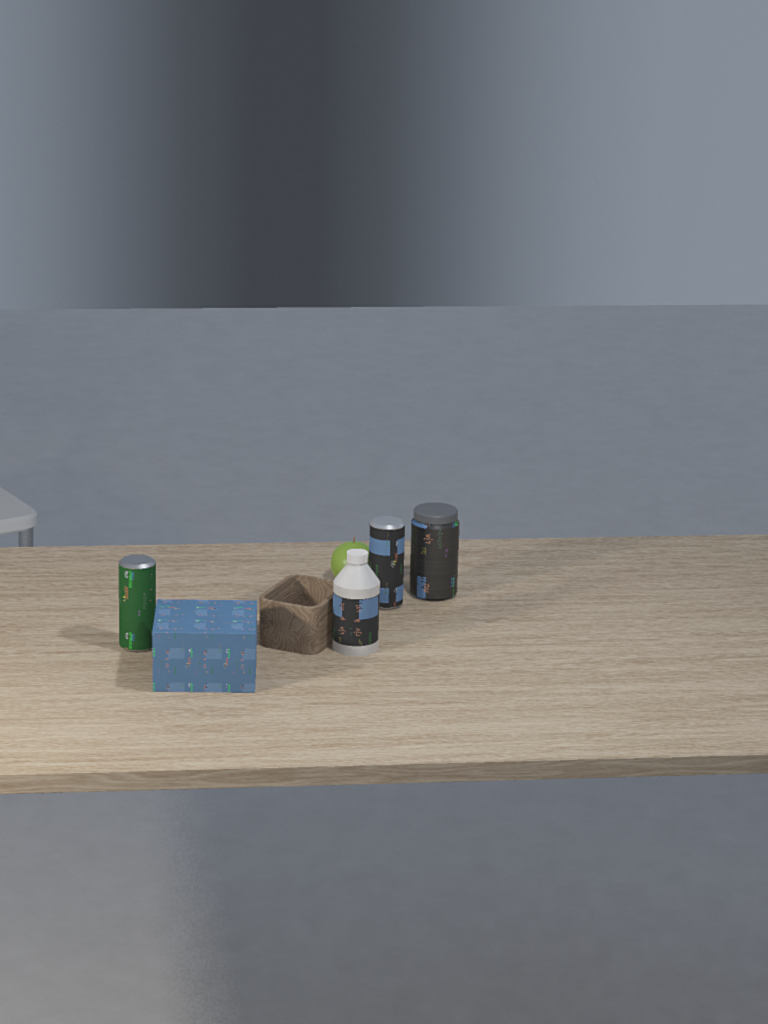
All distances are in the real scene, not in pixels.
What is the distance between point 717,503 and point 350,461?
949 mm

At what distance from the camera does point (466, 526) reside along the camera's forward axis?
21.744 ft

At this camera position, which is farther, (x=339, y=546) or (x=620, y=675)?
(x=339, y=546)

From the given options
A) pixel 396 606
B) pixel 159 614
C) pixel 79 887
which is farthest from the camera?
pixel 79 887

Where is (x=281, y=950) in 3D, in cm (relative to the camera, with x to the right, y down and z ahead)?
(-16.9, 72.3, 456.8)

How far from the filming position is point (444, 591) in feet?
13.760

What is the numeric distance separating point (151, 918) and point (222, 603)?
94.3cm

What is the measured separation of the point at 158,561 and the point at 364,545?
1.107ft

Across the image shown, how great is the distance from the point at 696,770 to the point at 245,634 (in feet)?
2.113

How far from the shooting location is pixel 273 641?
399.6 centimetres

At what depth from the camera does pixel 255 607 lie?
153.87 inches

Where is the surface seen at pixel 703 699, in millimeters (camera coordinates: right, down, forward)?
(445, 261, 3858)

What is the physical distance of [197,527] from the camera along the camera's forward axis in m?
6.574

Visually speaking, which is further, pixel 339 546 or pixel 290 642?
pixel 339 546

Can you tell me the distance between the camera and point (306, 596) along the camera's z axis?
409.0cm

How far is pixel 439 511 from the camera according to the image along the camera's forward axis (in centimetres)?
417.6

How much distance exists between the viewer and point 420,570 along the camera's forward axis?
418.6 centimetres

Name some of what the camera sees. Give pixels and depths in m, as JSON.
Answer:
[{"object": "bottle", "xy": [356, 607], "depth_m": 3.958}, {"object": "can", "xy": [388, 559], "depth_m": 4.131}]
